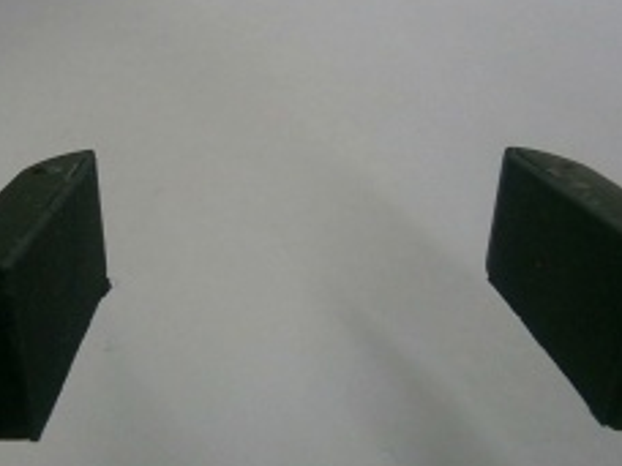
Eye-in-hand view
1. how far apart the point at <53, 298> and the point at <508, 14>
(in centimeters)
Around 20.2cm
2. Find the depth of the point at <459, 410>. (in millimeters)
Around 159mm
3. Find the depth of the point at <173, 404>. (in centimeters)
Around 17.7cm
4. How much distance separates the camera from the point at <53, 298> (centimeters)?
Around 8.0cm
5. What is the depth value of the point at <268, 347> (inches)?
Around 7.1in
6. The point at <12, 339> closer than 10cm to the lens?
Yes
